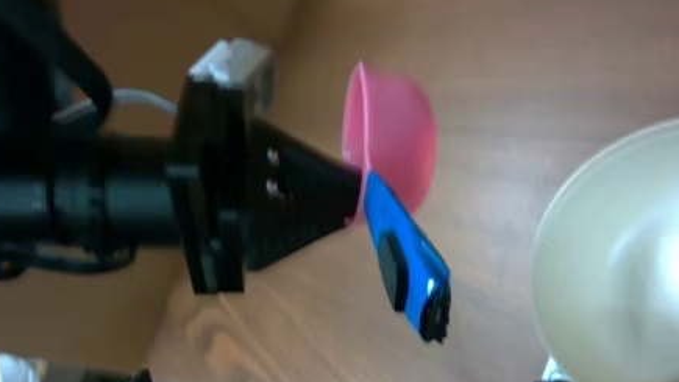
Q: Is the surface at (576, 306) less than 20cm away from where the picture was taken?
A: No.
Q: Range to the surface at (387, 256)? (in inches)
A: Approx. 6.4in.
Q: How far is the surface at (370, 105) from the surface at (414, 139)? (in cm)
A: Approx. 2.3cm.
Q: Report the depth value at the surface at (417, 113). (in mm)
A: Approx. 214mm.
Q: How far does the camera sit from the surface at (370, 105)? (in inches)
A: Approx. 8.3in.
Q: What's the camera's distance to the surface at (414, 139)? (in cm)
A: Approx. 20.8cm.
